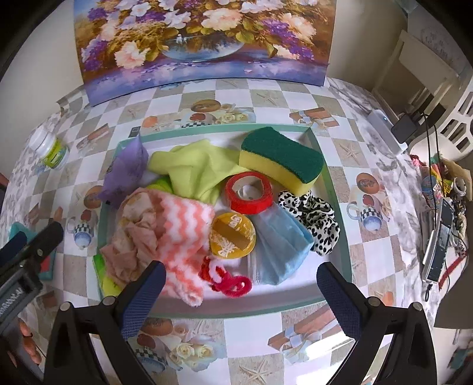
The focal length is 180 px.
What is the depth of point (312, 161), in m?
0.196
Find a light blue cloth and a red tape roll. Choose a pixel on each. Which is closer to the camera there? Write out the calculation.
Light blue cloth: at (283, 245), depth ≈ 15.4 cm
Red tape roll: at (244, 206), depth ≈ 18.9 cm
Depths: 15.4 < 18.9
Closer to the camera: light blue cloth
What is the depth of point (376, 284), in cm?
19.1
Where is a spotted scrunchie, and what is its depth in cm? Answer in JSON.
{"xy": [316, 214], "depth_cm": 18.9}
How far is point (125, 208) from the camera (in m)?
0.149
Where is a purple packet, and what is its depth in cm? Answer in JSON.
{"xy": [125, 171], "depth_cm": 18.3}
